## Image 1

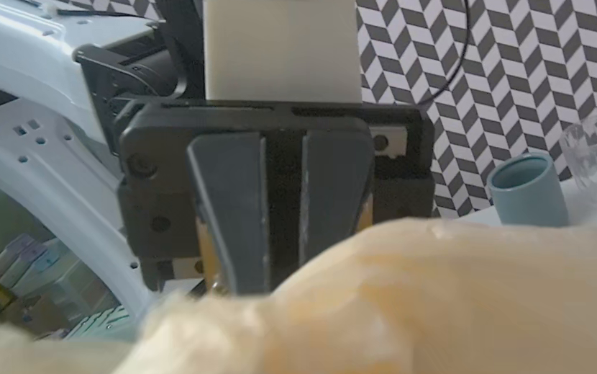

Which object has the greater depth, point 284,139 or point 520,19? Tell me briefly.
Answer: Point 520,19 is further.
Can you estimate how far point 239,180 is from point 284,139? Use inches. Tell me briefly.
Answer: Somewhere around 0.8 inches.
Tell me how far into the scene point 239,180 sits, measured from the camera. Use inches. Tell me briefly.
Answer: Maybe 5.3 inches.
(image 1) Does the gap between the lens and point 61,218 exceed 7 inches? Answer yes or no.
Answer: yes
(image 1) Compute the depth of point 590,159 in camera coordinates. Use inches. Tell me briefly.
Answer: Around 19.5 inches.
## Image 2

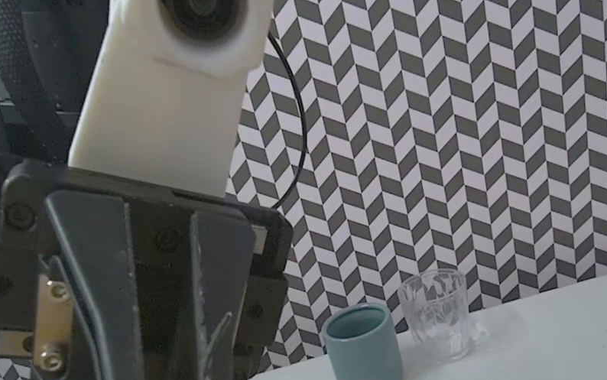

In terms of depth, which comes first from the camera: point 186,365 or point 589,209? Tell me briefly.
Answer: Point 186,365 is nearer.
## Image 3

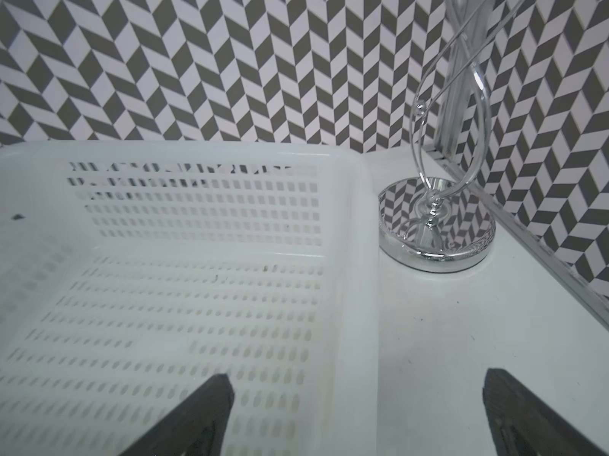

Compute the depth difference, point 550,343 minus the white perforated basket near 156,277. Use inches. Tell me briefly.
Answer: Just about -3.4 inches.
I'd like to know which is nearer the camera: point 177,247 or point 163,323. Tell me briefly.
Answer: Closer: point 163,323
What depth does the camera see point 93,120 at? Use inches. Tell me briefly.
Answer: Roughly 14.8 inches from the viewpoint.
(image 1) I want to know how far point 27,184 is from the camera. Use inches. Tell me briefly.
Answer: I'd say 16.0 inches.
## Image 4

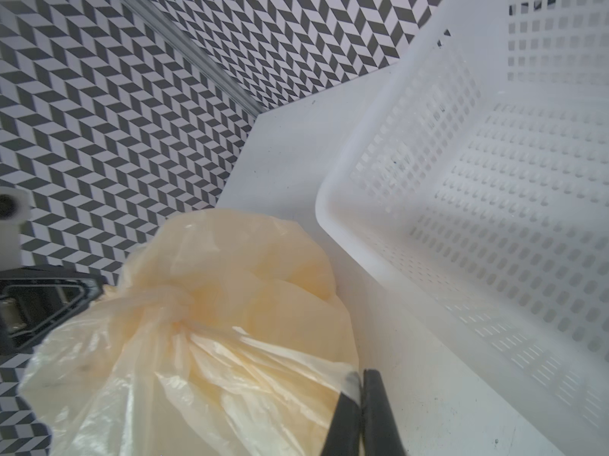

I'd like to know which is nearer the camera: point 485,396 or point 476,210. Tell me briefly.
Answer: That would be point 485,396.
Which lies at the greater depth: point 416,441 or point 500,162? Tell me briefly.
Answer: Point 500,162 is the farther one.
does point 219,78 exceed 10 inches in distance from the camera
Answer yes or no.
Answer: yes
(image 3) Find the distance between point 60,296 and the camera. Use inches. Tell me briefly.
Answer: I'd estimate 11.3 inches.
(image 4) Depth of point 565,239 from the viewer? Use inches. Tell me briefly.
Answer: That's 7.1 inches.
